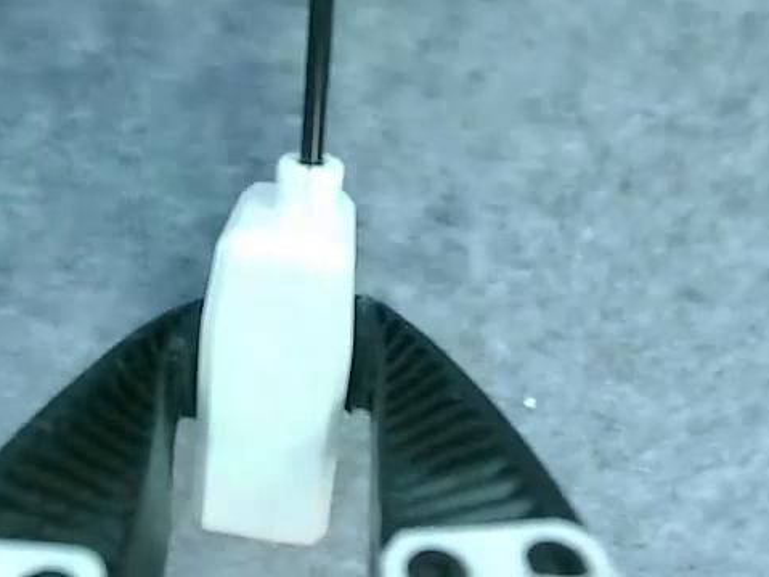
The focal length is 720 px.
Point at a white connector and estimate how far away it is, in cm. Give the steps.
Location: (276, 319)
Edge pixels: (201, 343), (350, 353)
Apparent span = √((350 - 201)² + (353 - 343)²) = 149 px
Physical span ≈ 2.2 cm
Distance = focal length × physical span / apparent span = 720 × 2.2 / 149 = 10.6 cm
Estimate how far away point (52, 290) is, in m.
0.129
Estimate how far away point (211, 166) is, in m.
0.123
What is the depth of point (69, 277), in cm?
12.9
